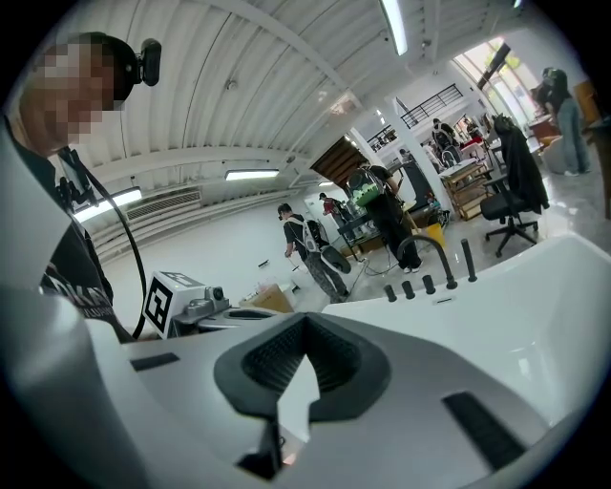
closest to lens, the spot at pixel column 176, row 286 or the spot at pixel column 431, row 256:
the spot at pixel column 176, row 286
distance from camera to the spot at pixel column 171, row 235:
2.11 m
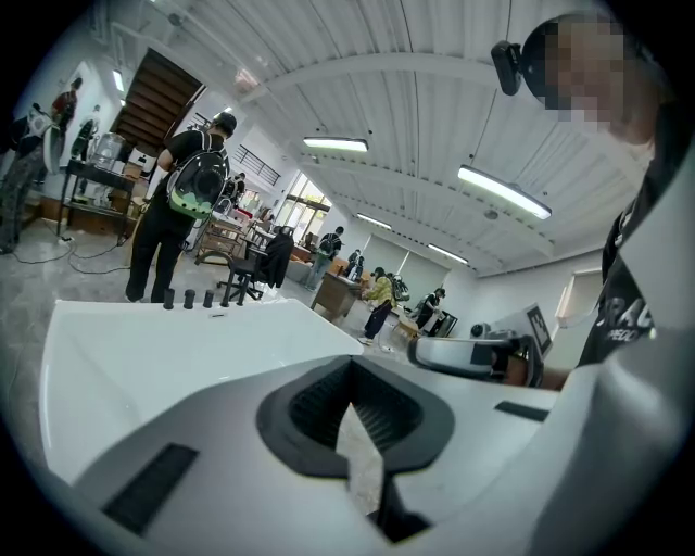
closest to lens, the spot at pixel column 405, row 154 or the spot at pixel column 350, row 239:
the spot at pixel column 405, row 154
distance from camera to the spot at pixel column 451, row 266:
4.13 m
